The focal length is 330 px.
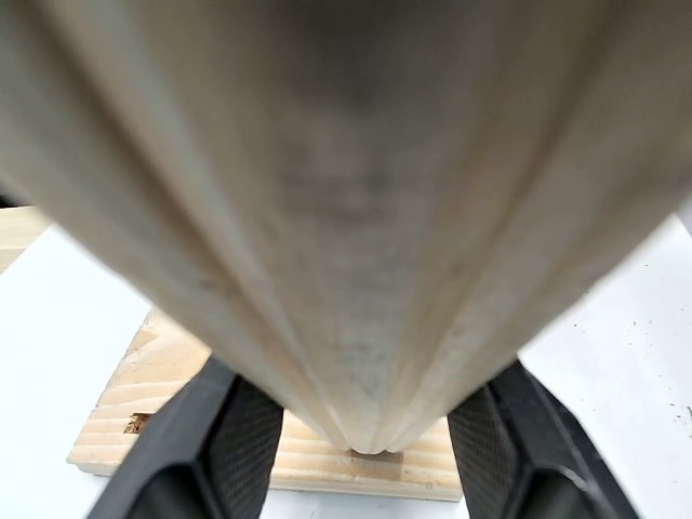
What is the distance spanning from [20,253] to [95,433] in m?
0.267

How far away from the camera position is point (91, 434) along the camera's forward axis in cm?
16.5

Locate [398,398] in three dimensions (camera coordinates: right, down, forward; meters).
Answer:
(0.009, 0.023, 0.068)

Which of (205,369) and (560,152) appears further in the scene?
(205,369)

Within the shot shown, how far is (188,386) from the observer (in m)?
0.064

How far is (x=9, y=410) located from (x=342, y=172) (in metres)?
0.314

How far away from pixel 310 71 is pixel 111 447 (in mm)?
197

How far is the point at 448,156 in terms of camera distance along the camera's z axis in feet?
0.114

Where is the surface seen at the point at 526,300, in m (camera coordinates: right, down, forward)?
(0.024, 0.002, 0.047)

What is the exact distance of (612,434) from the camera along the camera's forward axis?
0.178m

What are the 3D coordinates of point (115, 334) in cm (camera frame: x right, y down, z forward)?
(-18.3, 3.7, 24.9)

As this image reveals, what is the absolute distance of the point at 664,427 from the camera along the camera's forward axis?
0.176 m

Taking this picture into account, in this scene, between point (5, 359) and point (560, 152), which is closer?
point (560, 152)

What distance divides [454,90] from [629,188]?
0.023 m

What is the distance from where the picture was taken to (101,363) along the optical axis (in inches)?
9.24

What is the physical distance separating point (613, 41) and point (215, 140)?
40 millimetres

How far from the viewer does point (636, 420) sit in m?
0.180

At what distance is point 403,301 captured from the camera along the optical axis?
47 mm

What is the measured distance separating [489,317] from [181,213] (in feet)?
0.147

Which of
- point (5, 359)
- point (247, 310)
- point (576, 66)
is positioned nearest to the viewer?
point (576, 66)

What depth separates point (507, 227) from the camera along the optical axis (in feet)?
0.132

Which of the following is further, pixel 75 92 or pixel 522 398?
pixel 522 398

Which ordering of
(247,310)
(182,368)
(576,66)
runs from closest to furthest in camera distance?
(576,66)
(247,310)
(182,368)
